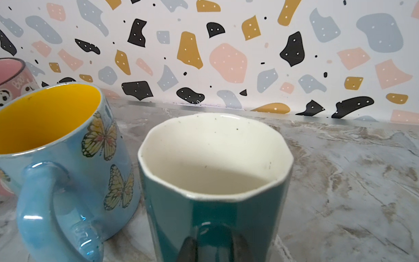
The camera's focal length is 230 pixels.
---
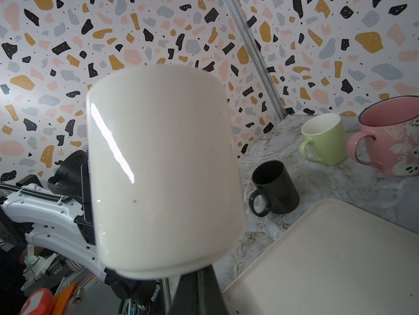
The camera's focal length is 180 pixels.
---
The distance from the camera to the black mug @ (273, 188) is 16.0 in.
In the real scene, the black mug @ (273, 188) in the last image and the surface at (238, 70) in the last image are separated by 21.5 in, point to point.
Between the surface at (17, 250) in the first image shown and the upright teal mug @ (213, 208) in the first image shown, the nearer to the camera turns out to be the upright teal mug @ (213, 208) in the first image shown.
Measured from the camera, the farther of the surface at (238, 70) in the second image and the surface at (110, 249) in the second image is the surface at (238, 70) in the second image.
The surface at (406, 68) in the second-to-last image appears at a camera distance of 11.1 in.
